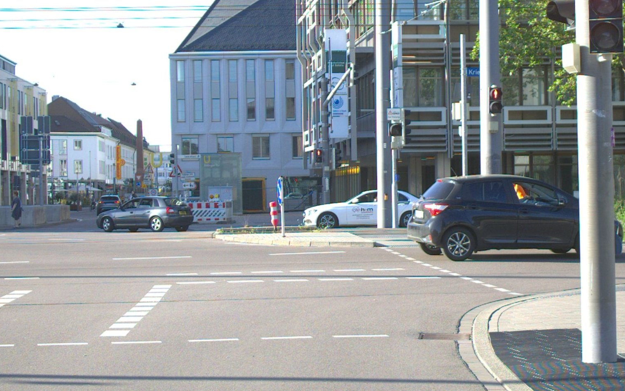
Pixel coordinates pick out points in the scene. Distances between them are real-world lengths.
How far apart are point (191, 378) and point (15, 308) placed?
654 cm

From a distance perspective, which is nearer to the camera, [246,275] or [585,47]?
[246,275]

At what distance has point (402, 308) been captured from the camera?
1652cm

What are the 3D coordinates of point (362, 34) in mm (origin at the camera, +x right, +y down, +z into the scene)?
(2399, -7556, 66934)

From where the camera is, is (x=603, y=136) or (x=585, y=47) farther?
(x=603, y=136)

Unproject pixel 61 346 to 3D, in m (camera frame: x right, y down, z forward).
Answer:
(-2.28, 1.36, 12.81)

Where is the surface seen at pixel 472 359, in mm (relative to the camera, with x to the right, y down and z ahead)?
(1360, 1380, 11992)

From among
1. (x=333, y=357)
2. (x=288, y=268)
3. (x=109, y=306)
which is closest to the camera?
(x=333, y=357)

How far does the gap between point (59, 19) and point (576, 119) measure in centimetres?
3519

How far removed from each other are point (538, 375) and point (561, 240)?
565 inches

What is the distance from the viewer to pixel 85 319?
15425 millimetres

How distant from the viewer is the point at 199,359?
12.1 m

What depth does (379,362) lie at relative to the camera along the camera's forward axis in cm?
1169

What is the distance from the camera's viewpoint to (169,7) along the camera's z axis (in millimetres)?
34088

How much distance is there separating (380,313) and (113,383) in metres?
5.56

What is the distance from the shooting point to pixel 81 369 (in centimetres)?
1135

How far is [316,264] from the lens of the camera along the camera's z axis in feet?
80.2

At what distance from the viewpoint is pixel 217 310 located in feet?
53.7

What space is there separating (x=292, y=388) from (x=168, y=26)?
90.9 ft

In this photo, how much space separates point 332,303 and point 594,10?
4533 cm

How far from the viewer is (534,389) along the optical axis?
1033 cm

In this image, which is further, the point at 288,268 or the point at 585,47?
the point at 585,47

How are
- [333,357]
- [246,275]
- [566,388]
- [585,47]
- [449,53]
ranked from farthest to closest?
[449,53] → [585,47] → [246,275] → [333,357] → [566,388]
